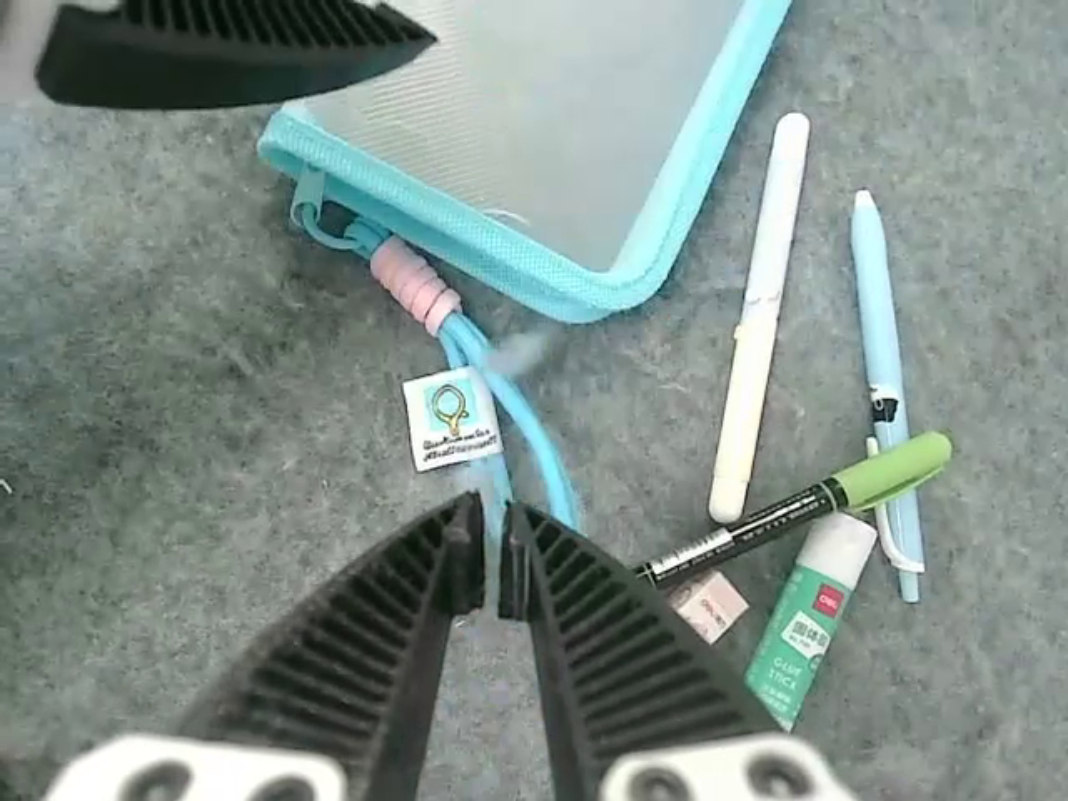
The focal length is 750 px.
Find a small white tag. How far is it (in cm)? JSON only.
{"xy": [449, 421], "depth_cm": 24.3}
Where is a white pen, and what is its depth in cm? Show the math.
Position in the image: (761, 316)
Endpoints: (724, 520), (792, 114)
Span in pixels = √((792 − 724)² + (520 − 114)²) = 412 px
True span ≈ 14.5 cm
Depth = focal length × true span ÷ span in pixels = 750 × 14.5 ÷ 412 = 26.4 cm
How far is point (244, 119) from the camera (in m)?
0.239
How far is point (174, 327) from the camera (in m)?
0.232
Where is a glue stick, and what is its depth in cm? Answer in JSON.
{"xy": [808, 621], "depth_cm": 24.5}
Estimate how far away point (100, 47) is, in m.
0.109
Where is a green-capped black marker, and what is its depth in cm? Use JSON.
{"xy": [801, 501], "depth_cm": 25.3}
